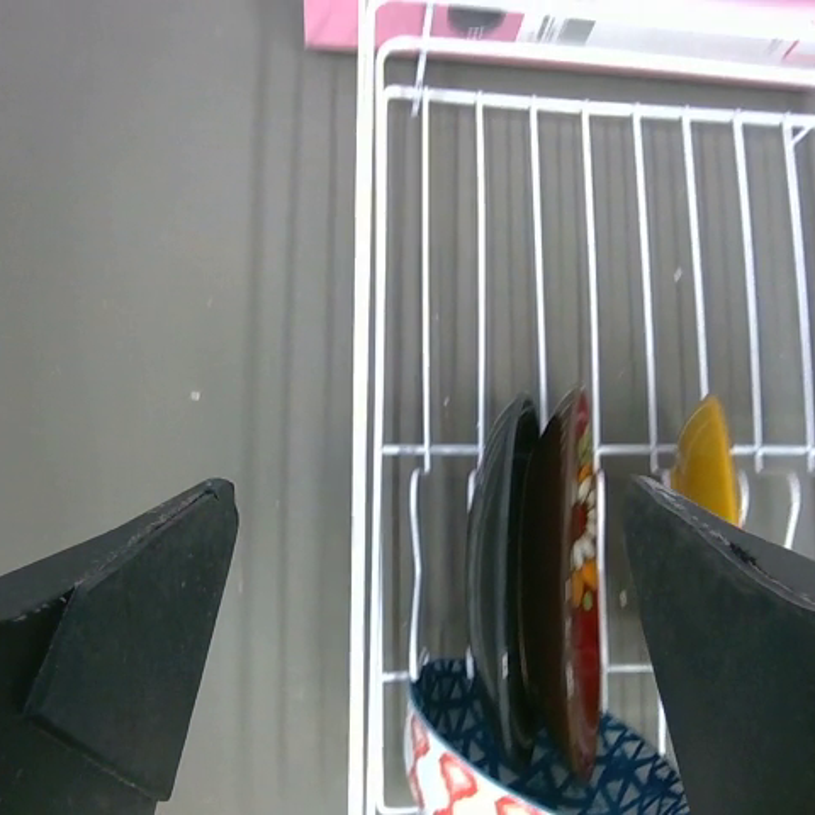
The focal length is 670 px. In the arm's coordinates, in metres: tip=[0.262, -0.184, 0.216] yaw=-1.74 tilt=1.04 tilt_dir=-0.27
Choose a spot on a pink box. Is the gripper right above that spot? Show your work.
Pink box: pixel (493, 24)
Spot straight below the gripper: (365, 506)
Error right in the picture ≈ 0.061 m
Error up in the picture ≈ 0.248 m
Picture right, in the arm's axes = (cos(yaw), sin(yaw)) = (cos(-1.74), sin(-1.74)) = (-0.168, -0.986)
Picture up, in the arm's axes = (-sin(yaw), cos(yaw)) = (0.986, -0.168)
Move = error right × picture right + error up × picture up = 0.061 × (-0.168, -0.986) + 0.248 × (0.986, -0.168) = (0.234, -0.102) m
Goal = tip + move = (0.262, -0.184) + (0.234, -0.102) = (0.496, -0.286) m
Distance to move = √(0.234² + (-0.102)²) = 0.255 m
Lined up (within 0.02 m)? 0.255 ≥ 0.02, so no
